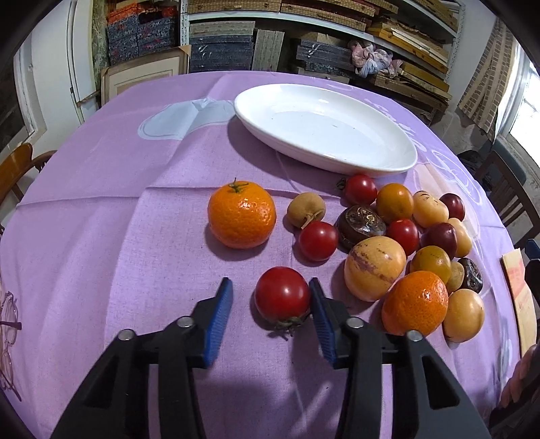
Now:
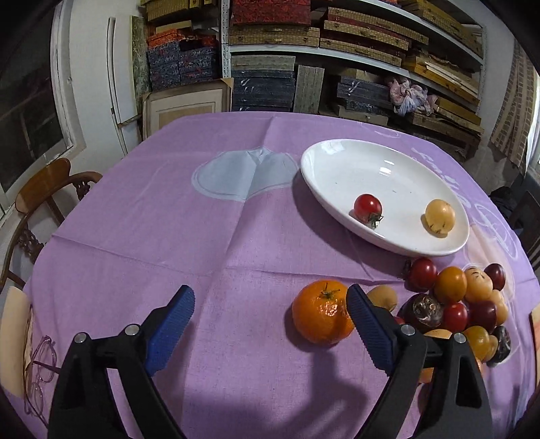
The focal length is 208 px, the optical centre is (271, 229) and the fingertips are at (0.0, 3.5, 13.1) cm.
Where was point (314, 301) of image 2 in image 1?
[222, 197]
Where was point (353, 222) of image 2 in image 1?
[281, 141]
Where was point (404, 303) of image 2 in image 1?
[337, 217]
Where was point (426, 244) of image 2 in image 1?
[362, 161]
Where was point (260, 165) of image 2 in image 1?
[202, 110]
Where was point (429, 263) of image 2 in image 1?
[367, 179]
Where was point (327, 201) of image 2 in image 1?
[256, 127]
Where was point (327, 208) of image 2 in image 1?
[257, 134]
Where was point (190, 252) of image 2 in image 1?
[127, 182]
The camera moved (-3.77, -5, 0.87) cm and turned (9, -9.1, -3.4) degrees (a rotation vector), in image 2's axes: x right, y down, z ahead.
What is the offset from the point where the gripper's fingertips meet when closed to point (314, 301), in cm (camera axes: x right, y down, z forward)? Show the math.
Match in image 1: (222, 197)
Lens distortion: too large to triangulate
Depth ≈ 12.8 cm
Right of the camera ≈ 2.8 cm
Down from the camera ≈ 4.7 cm
Offset = (right, down, depth) - fingertips = (2.8, 4.7, 12.8) - (0.0, 3.5, 13.1) = (2.8, 1.2, -0.3) cm
Between the fingers? maybe
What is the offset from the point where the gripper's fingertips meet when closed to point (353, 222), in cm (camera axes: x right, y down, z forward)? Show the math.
Match in image 1: (281, 141)
Lens distortion: too large to triangulate
Depth ≈ 18.0 cm
Right of the camera ≈ 7.5 cm
Down from the camera ≈ -0.7 cm
Offset = (right, down, depth) - fingertips = (7.5, -0.7, 18.0) - (0.0, 3.5, 13.1) = (7.5, -4.2, 4.9) cm
Between the fingers? no
